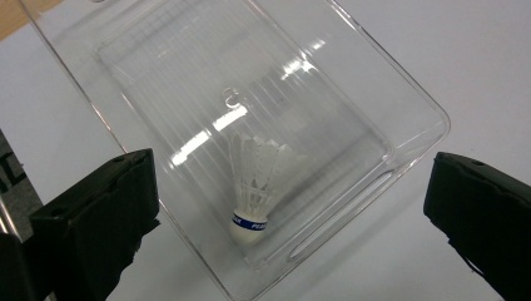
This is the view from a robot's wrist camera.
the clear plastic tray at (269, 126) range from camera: 23 cm
